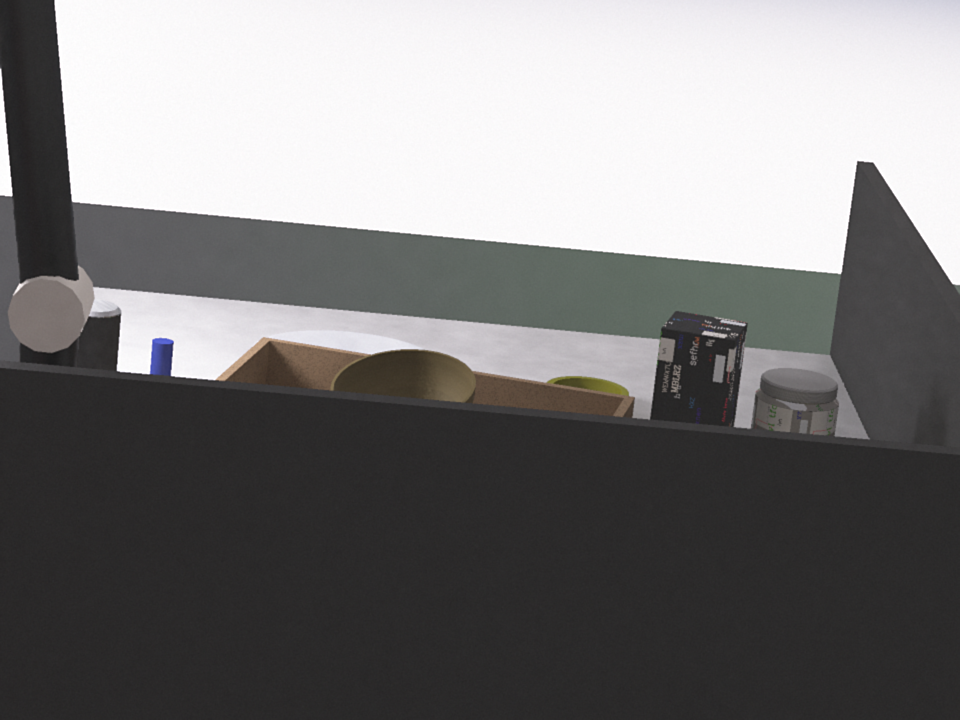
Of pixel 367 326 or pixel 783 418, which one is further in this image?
pixel 367 326

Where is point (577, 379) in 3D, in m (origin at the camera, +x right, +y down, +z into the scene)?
(0.108, 0.022, 3.420)

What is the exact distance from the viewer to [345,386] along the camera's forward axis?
3.142 m

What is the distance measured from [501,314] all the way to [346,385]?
3877 millimetres

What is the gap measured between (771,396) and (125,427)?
81.4 centimetres

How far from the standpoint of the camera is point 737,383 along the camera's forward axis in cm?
308.1

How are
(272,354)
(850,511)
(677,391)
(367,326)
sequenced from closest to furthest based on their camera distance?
(850,511) → (677,391) → (272,354) → (367,326)

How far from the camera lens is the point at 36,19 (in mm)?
2778

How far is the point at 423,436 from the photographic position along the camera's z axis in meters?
2.513

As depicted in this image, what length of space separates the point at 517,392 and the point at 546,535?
681mm

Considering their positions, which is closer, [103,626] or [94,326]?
[103,626]

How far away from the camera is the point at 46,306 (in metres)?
2.838

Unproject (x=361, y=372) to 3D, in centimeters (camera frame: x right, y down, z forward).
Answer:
(-12.1, 1.3, 315.9)

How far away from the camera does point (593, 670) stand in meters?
2.574

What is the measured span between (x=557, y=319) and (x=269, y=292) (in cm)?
65.5

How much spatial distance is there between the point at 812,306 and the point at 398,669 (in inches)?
192.41

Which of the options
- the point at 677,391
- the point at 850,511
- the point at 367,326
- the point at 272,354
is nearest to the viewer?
the point at 850,511

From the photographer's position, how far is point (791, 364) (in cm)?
364.9

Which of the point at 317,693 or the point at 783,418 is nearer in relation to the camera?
the point at 317,693

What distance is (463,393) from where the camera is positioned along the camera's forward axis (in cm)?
313.7

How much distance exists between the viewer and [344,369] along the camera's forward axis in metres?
3.138

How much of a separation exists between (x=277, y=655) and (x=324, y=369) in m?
0.726

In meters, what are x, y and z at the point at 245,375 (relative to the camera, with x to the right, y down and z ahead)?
(-0.241, 0.016, 3.181)
